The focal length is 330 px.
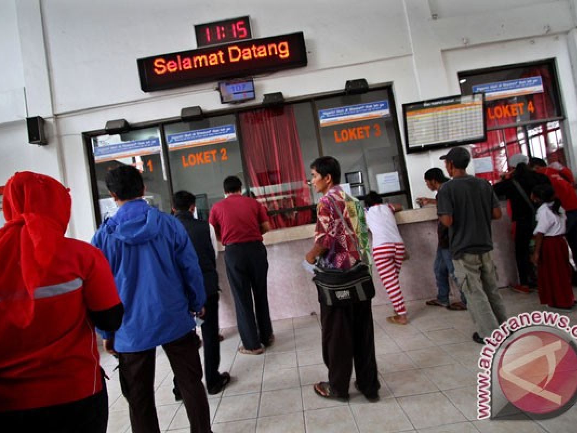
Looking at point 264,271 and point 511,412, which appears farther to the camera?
point 264,271

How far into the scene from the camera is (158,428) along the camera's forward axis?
173cm

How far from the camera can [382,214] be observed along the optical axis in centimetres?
361

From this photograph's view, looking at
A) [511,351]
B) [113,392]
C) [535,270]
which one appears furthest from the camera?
[535,270]

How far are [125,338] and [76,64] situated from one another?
4.12 meters

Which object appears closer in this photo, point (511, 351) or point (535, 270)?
point (511, 351)

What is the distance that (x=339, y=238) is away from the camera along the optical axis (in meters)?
2.09

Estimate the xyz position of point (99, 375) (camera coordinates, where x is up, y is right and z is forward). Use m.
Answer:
(-0.57, -0.68, 1.18)

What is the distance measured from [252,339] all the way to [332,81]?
3228 mm

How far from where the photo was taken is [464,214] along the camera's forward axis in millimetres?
2807

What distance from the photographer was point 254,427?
6.70 feet

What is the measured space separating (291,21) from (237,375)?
4.14 m

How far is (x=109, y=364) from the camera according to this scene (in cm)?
365

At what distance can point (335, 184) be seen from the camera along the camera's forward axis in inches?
87.9

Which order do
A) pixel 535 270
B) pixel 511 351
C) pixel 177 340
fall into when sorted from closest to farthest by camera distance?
pixel 177 340 → pixel 511 351 → pixel 535 270

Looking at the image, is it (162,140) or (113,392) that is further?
(162,140)

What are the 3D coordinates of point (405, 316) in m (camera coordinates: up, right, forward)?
(-1.05, 1.22, 3.54)

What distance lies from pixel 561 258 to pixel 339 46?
3377mm

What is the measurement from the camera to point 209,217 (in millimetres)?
3192

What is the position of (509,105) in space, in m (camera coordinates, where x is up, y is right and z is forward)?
(1.45, 2.90, 4.47)

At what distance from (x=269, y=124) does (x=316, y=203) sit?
1.22 metres

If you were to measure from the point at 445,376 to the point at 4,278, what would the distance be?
8.38 feet

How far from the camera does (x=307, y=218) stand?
436 cm
